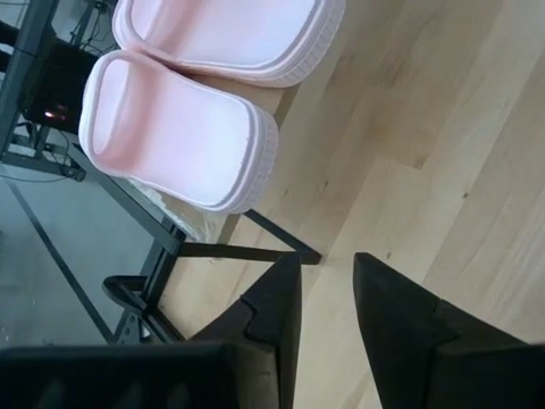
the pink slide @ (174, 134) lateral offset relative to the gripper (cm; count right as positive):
-10.0
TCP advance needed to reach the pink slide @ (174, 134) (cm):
17.3
